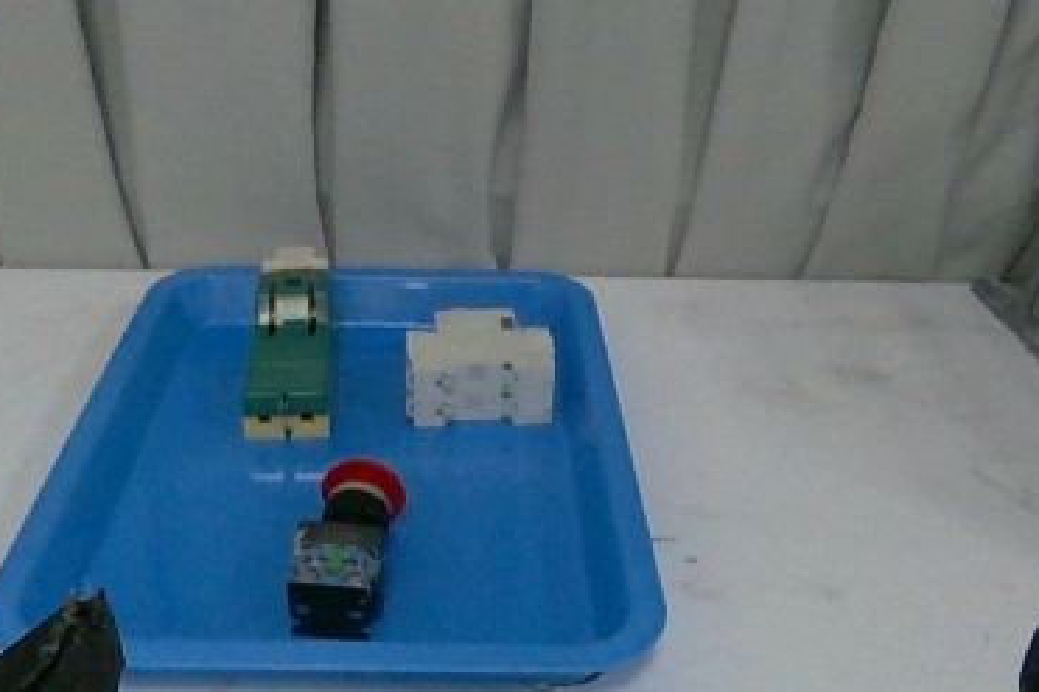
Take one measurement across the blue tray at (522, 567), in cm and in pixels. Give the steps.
True size ≈ 26.3 cm
Edges: (58, 464), (635, 480)
Apparent size = √((635 − 58)² + (480 − 464)²) = 577 px
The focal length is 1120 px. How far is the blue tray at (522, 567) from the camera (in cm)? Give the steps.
Depth = focal length × true size ÷ apparent size = 1120 × 26.3 ÷ 577 = 51.1 cm
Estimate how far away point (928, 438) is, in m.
0.61
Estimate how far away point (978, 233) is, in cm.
73.3
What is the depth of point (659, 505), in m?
0.55
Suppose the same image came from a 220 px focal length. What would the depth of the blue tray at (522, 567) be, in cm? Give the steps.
Depth = focal length × true size ÷ apparent size = 220 × 26.3 ÷ 577 = 10.0 cm
